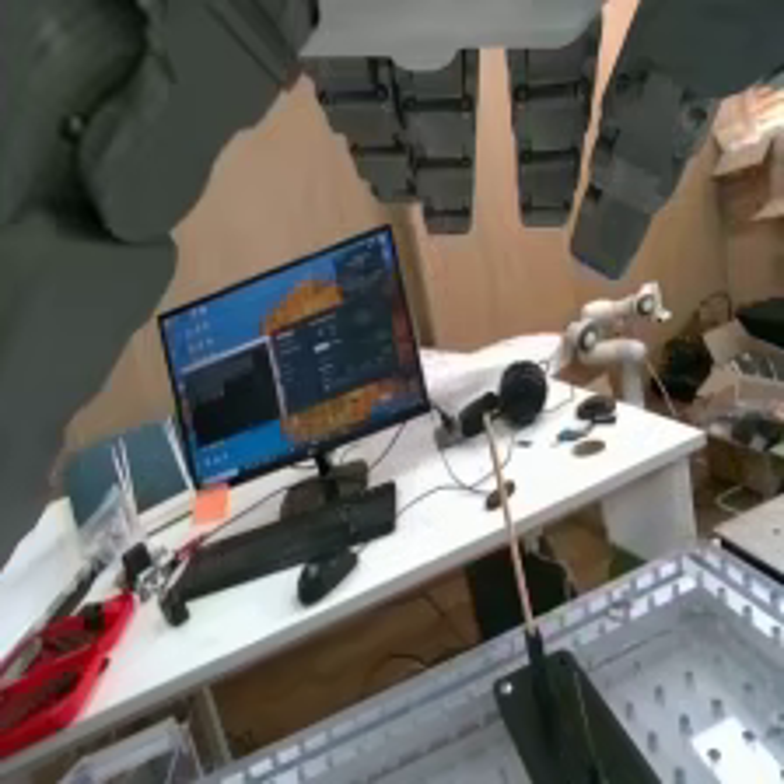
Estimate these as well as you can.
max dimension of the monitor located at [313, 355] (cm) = 54
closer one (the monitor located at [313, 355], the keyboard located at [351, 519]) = keyboard
